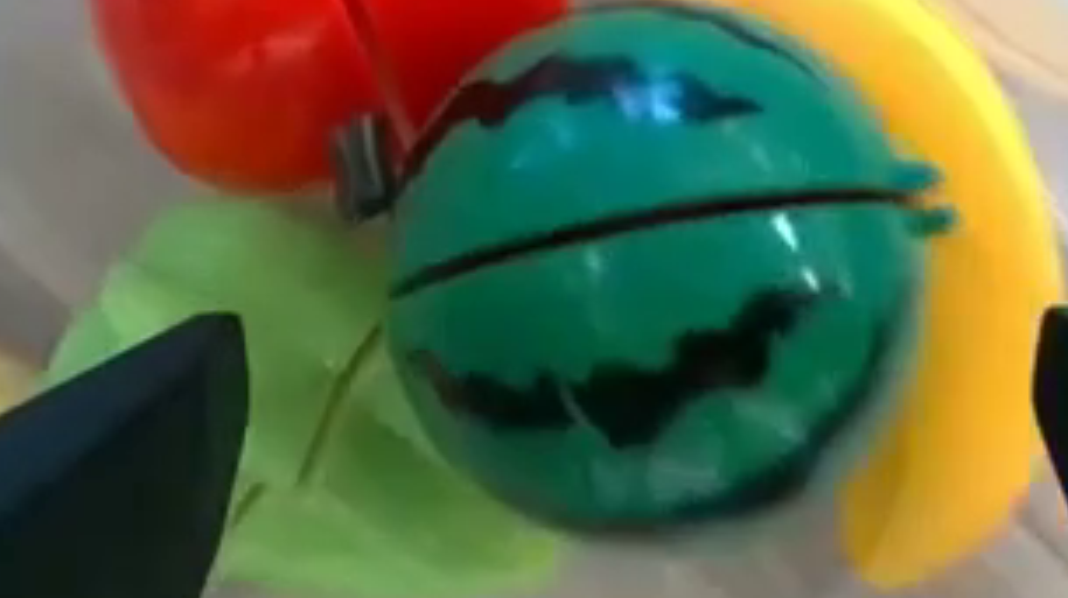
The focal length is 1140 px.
Q1. I'm curious how wide the striped green watermelon toy at (660, 208) is. In mm, please. Number only.
A1. 57

Q2. camera to the striped green watermelon toy at (660, 208) distance pls
In mm, please. Number only.
A2. 109

